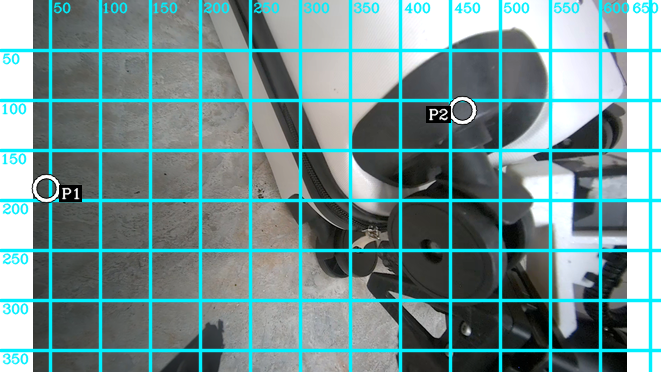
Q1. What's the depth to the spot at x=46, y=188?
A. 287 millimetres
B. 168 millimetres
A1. B.

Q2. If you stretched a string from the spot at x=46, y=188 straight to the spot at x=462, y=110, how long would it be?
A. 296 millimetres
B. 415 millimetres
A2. A.

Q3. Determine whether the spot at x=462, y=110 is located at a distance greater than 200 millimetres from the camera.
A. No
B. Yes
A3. A.

